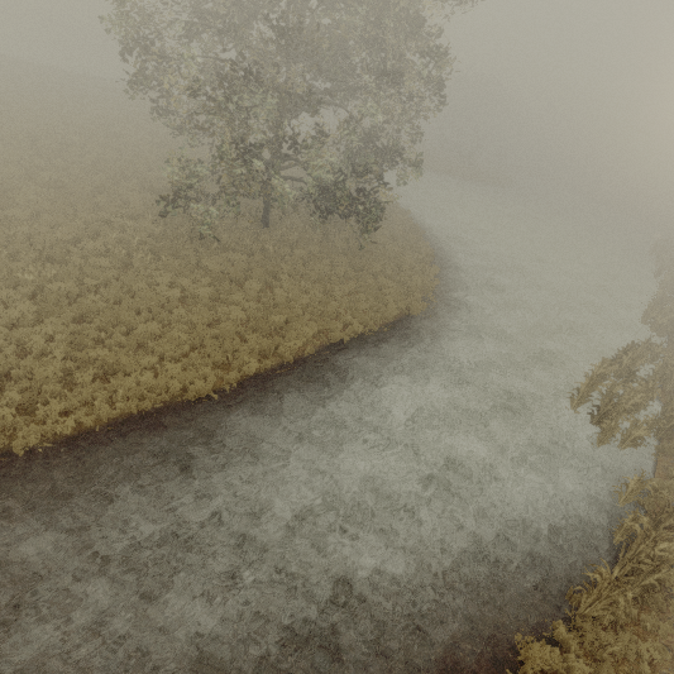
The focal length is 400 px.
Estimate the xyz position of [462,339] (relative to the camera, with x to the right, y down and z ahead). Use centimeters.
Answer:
(575, 8, 1826)

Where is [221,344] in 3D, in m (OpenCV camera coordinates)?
(-3.68, 0.21, 13.32)

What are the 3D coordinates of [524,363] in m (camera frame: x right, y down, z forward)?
(8.50, 1.17, 18.02)

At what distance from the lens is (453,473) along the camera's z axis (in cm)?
1205

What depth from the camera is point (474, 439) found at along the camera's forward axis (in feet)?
44.0

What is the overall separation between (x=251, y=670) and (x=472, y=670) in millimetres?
4202

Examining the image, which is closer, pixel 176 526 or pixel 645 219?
pixel 176 526

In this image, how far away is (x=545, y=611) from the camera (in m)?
9.33

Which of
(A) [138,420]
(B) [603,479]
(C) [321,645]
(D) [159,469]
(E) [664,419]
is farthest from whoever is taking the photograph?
(E) [664,419]

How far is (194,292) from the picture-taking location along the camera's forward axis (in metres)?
15.5

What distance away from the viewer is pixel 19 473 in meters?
9.15

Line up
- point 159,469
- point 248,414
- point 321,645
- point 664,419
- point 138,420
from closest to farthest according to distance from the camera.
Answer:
point 321,645, point 159,469, point 138,420, point 248,414, point 664,419

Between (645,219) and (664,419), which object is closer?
(664,419)

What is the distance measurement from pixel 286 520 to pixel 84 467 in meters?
4.71

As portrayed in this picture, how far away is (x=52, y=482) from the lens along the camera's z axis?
9176 millimetres

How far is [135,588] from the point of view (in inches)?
318

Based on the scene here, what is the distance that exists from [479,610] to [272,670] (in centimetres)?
451

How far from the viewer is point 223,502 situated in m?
9.75

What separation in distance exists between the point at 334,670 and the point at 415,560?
9.30ft

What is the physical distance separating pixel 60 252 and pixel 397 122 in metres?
16.7
